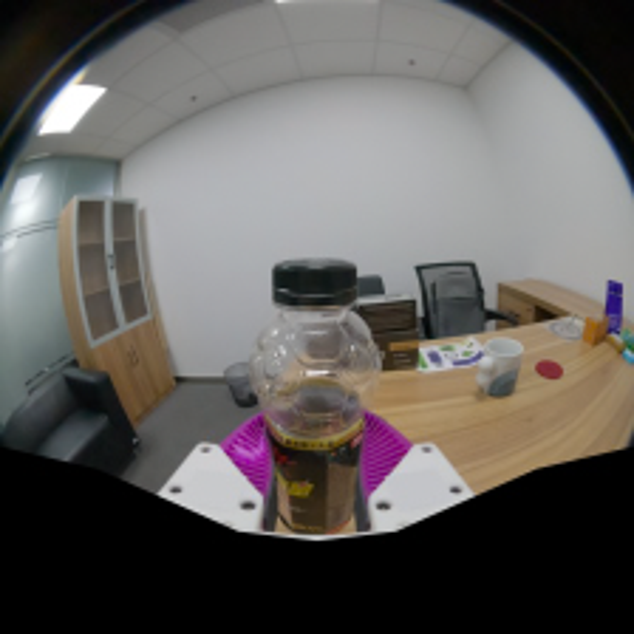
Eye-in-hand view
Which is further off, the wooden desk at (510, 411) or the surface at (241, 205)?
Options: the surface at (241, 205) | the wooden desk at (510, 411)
the surface at (241, 205)
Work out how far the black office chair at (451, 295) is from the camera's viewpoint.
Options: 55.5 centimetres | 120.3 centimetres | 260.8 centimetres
120.3 centimetres
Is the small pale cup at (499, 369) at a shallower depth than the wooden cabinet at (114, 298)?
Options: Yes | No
Yes
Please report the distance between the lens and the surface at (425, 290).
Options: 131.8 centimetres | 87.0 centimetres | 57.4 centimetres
131.8 centimetres
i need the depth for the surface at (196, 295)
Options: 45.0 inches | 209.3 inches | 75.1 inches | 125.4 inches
75.1 inches
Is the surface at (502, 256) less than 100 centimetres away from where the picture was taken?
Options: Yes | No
No
